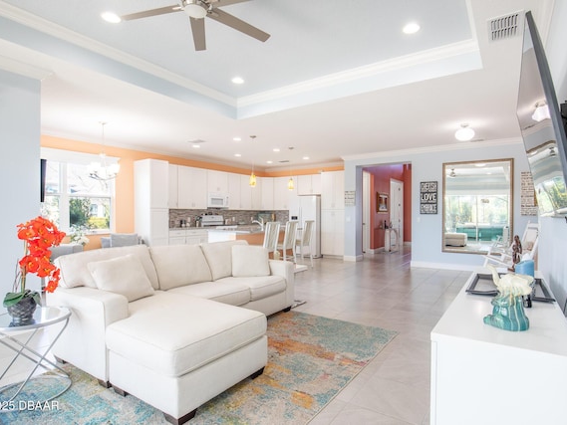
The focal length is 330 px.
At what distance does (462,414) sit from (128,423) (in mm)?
1720

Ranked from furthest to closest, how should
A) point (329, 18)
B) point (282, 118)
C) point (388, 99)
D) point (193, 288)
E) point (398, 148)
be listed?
1. point (398, 148)
2. point (282, 118)
3. point (388, 99)
4. point (193, 288)
5. point (329, 18)

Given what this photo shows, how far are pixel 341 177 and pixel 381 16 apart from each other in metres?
5.88

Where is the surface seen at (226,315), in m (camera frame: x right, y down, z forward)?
(-0.39, 0.71, 2.30)

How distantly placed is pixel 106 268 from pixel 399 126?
4433mm

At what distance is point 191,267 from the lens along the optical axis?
11.4ft

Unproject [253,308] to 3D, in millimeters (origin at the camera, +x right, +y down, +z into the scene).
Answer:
(-303, 984, 3416)

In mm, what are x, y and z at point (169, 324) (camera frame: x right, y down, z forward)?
(-708, 704, 2100)

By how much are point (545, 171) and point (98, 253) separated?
3155 mm

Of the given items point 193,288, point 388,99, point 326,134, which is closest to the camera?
point 193,288

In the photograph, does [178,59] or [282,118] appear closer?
[178,59]

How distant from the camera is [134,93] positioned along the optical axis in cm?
380

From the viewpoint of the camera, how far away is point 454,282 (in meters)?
5.36

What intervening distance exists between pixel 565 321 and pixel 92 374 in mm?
2739

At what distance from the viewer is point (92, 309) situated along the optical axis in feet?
7.44

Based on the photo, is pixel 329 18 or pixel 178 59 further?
pixel 178 59

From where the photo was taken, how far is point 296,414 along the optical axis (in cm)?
194

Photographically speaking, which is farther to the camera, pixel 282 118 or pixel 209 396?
pixel 282 118

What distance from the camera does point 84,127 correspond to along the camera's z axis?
5515 mm

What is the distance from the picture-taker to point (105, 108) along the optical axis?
4.44m

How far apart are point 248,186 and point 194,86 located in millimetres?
5306

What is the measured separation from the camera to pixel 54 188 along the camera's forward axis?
19.5 ft

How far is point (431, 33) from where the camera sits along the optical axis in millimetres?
2934
